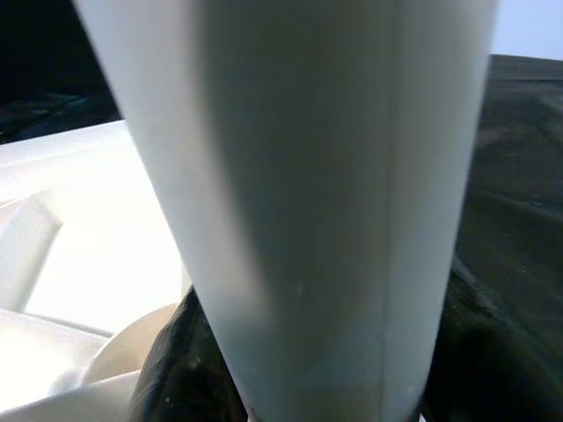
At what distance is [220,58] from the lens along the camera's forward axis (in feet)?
0.152

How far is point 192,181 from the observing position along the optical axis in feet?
0.187

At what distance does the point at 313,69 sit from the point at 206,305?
0.139ft

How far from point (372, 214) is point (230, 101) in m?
0.026

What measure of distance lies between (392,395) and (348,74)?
51 millimetres

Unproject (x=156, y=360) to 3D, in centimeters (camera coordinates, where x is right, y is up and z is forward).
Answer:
(-2.1, -2.6, 6.0)

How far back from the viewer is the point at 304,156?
4.9 cm

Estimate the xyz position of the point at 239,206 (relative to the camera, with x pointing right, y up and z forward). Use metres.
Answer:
(-0.006, 0.000, 0.054)

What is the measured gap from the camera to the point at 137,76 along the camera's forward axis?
0.178 feet

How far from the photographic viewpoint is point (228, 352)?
0.062m

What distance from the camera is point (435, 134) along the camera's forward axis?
0.068 meters

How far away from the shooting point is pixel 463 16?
72 mm

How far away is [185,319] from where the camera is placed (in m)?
0.065

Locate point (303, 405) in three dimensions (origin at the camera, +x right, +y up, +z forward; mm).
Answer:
(4, -33, 58)

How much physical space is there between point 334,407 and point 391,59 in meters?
0.054

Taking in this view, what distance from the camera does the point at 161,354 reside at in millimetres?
60
